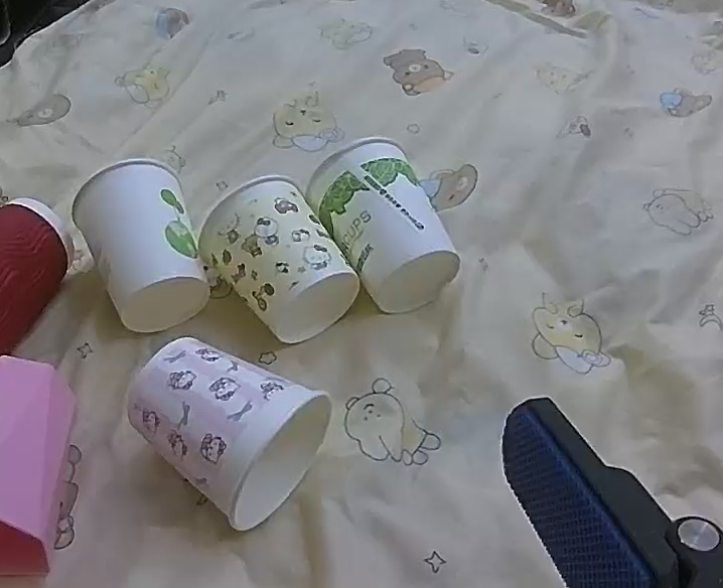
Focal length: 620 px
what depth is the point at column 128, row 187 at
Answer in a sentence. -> The point at column 128, row 187 sits 12.9 inches from the camera.
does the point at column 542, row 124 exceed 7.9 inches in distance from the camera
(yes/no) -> yes
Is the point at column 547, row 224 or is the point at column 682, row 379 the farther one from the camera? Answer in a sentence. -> Out of the point at column 547, row 224 and the point at column 682, row 379, the one further from the camera is the point at column 547, row 224.
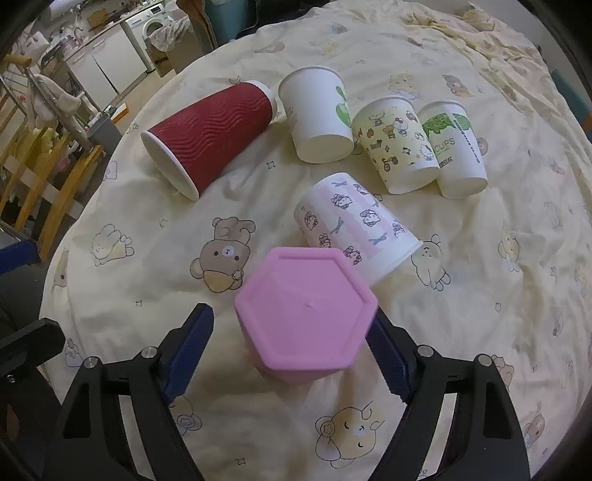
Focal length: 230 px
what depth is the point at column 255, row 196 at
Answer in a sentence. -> The point at column 255, row 196 sits 8.1 inches from the camera.
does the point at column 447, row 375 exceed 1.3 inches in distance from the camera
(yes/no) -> yes
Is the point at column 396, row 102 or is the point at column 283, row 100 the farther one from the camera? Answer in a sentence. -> Out of the point at column 396, row 102 and the point at column 283, row 100, the one further from the camera is the point at column 283, row 100.
